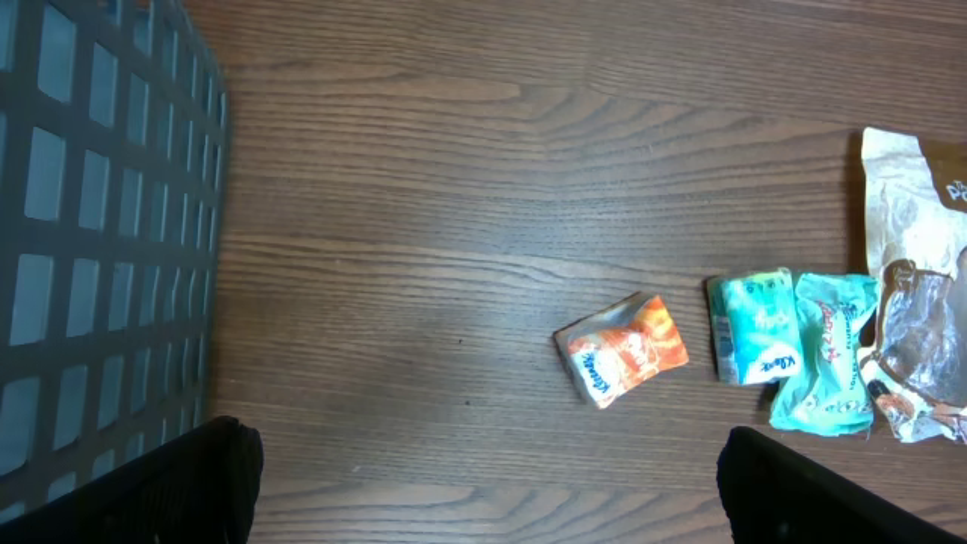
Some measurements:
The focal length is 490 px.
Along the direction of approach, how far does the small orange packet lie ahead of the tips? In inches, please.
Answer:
7.6 inches
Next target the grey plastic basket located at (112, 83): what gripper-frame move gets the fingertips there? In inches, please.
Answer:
5.2 inches to the left, 2.2 inches up and 4.4 inches forward
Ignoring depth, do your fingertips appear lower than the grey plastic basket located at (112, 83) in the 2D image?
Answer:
yes
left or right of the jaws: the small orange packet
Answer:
right
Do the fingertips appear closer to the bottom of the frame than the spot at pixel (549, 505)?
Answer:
no
